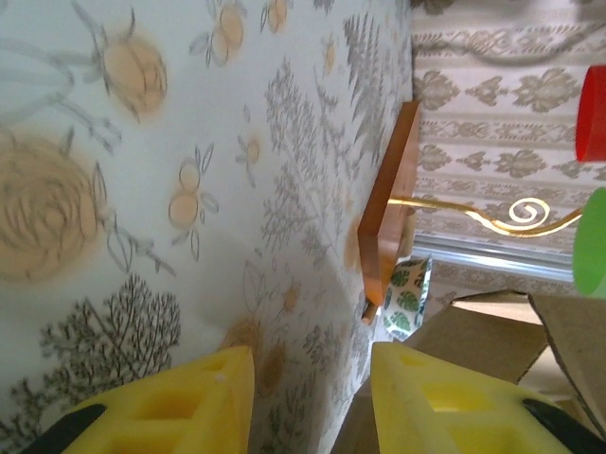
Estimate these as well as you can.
Judging by eye, the wooden block near <381, 227> is 0.319 m from the camera.
Measured against the claw, the wooden block near <381, 227> lies right.
